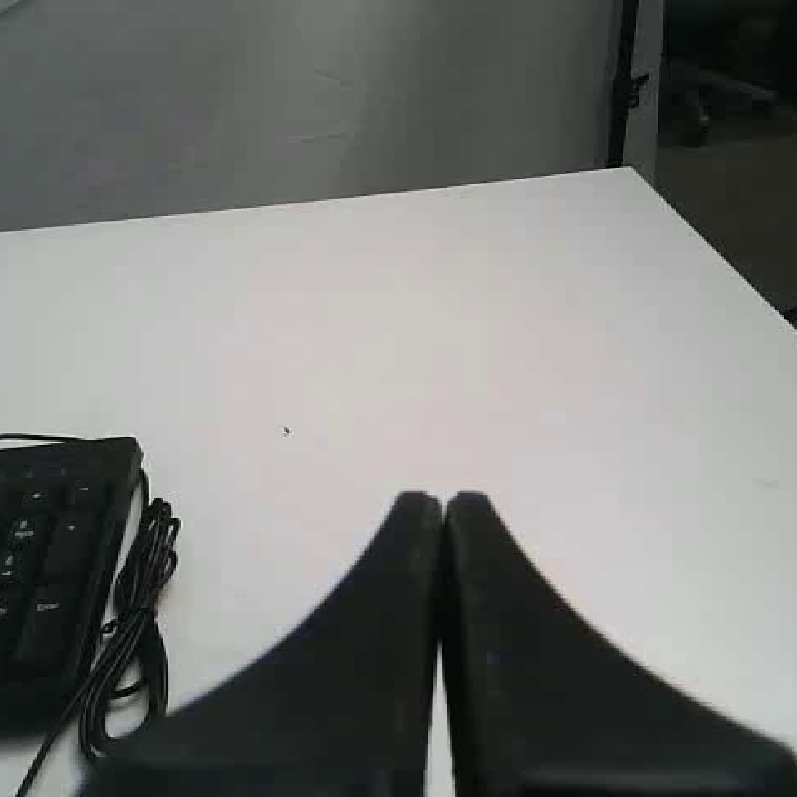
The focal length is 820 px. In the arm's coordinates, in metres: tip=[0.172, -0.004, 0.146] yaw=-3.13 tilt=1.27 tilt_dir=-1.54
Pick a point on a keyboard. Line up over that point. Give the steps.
Keyboard: pixel (10, 573)
Where the gripper would land: below the picture
Offset right in the picture ≈ -0.158 m
Offset up in the picture ≈ 0.116 m
Picture right, in the arm's axes = (cos(yaw), sin(yaw)) = (cos(-3.13), sin(-3.13)) = (-1.000, -0.012)
Picture up, in the arm's axes = (-sin(yaw), cos(yaw)) = (0.012, -1.000)
Move = offset right × picture right + offset up × picture up = -0.158 × (-1.000, -0.012) + 0.116 × (0.012, -1.000) = (0.159, -0.114) m
Target = tip + move = (0.172, -0.004) + (0.159, -0.114) = (0.331, -0.118) m
Length of the move = √(0.159² + (-0.114)²) = 0.196 m
Already lined up (within 0.02 m)? 0.196 ≥ 0.02, so no
